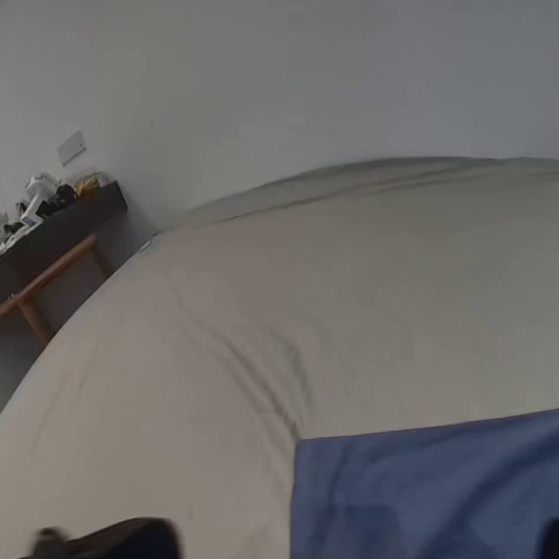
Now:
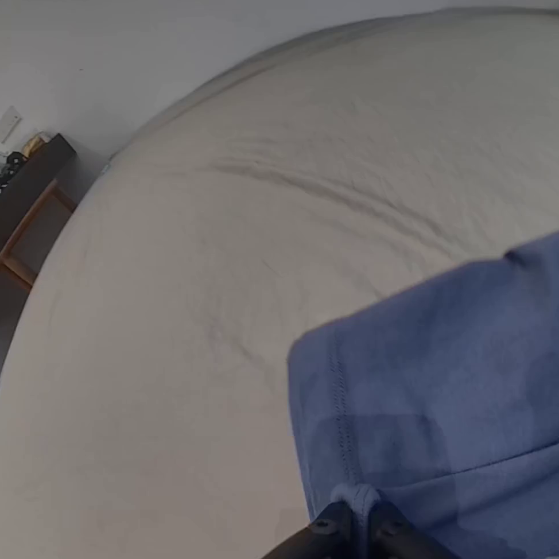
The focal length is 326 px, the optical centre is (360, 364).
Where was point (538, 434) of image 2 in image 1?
moved
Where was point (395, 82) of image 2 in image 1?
[466, 304]
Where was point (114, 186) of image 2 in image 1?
[140, 289]
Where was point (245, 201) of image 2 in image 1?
[250, 478]
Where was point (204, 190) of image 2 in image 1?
[211, 409]
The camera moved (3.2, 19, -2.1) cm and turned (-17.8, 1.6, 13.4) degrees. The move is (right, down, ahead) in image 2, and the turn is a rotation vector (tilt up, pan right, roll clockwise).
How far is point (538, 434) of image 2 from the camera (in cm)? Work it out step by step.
In image 1: it moved, so can't triangulate
Depth by eye ~ 11.8 cm
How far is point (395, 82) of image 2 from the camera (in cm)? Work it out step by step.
In image 1: (466, 304)
Lens distortion: too large to triangulate
Depth by eye ~ 33.7 cm
